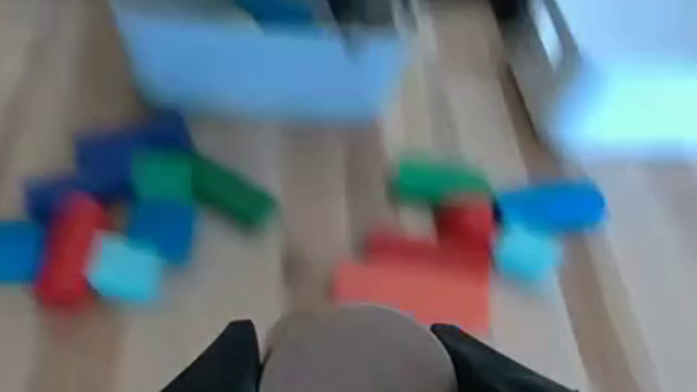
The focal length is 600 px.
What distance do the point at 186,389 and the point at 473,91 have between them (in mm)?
465

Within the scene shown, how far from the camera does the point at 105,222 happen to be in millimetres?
344

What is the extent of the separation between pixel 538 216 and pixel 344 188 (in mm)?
129

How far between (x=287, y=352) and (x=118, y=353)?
259 millimetres

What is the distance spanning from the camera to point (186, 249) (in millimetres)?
344

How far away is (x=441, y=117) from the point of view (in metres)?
0.48

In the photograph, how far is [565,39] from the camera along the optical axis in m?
0.43

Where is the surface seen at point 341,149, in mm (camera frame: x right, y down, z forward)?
(-7, -33, 445)

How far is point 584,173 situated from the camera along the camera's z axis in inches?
18.41

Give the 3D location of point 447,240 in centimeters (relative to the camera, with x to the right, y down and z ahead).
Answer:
(6.2, 3.0, 39.7)

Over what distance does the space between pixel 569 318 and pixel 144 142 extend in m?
0.29

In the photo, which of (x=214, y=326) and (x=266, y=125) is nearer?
(x=214, y=326)

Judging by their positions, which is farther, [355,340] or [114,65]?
[114,65]

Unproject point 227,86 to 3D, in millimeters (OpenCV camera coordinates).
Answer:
(-84, -75, 415)

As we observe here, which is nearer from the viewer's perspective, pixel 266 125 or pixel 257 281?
pixel 257 281

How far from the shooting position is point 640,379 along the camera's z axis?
1.185 feet

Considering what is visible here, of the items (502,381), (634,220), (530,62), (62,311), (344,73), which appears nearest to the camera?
(502,381)

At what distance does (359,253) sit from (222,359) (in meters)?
0.30

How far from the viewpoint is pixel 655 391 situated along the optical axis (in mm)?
358

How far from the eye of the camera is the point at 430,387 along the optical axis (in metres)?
0.09

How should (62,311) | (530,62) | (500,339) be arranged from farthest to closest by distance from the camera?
(530,62) > (500,339) > (62,311)

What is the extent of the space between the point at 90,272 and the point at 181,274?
0.179 feet

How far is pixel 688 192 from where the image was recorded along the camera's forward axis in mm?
472
